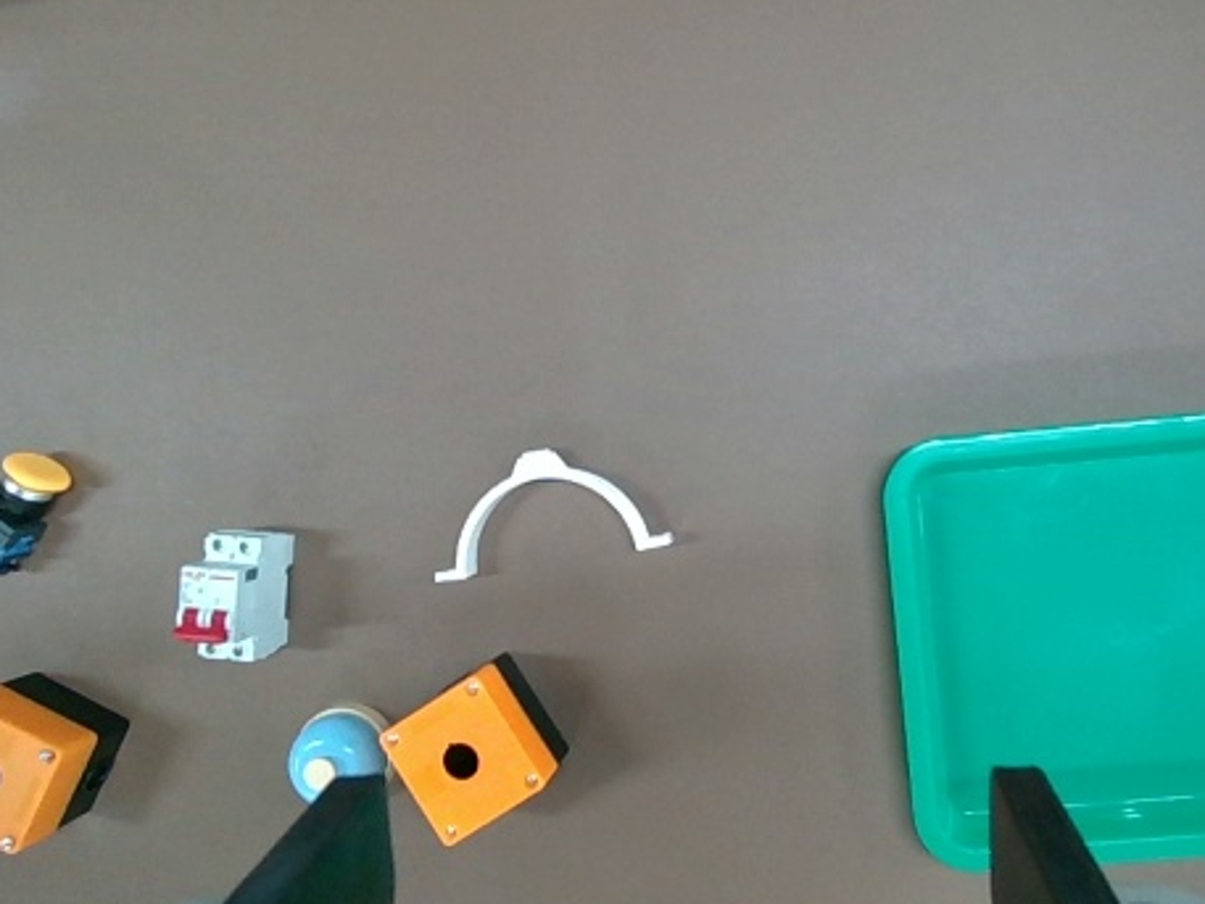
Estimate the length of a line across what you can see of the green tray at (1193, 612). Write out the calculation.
Physical size ≈ 26.3 cm
Edge pixels: (1162, 420), (1202, 855)
Apparent size = √((1202 − 1162)² + (855 − 420)²) = 437 px
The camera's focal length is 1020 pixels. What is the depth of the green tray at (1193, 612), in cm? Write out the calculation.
Distance from the camera = focal length × physical size ÷ apparent size = 1020 × 26.3 ÷ 437 = 61.4 cm
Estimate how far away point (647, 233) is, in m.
0.65
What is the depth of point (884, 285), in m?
0.64
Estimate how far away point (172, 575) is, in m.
0.67
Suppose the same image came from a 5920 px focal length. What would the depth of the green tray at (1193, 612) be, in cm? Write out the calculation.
Distance from the camera = focal length × physical size ÷ apparent size = 5920 × 26.3 ÷ 437 = 356.3 cm
